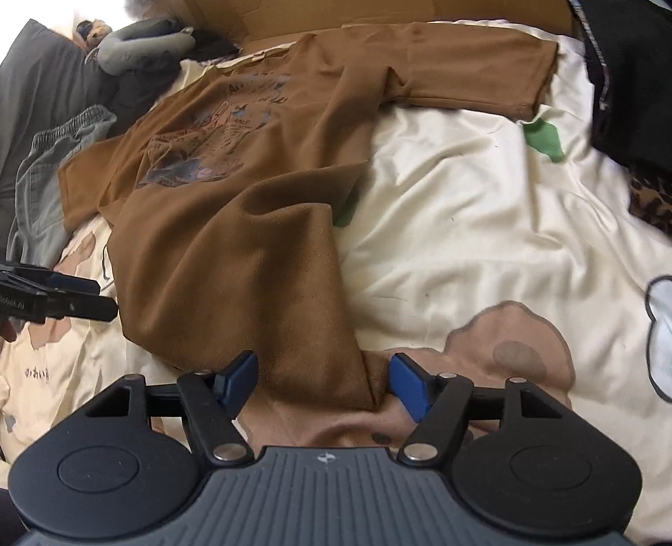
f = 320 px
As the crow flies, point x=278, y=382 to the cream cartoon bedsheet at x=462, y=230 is 15 cm.
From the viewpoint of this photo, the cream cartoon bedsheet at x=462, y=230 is 20 cm away.
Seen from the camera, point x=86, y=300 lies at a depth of 19 cm.
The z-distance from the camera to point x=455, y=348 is 17 cm.
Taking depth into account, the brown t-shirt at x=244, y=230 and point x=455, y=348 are 14 cm apart.
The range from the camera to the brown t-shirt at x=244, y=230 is 18 cm.
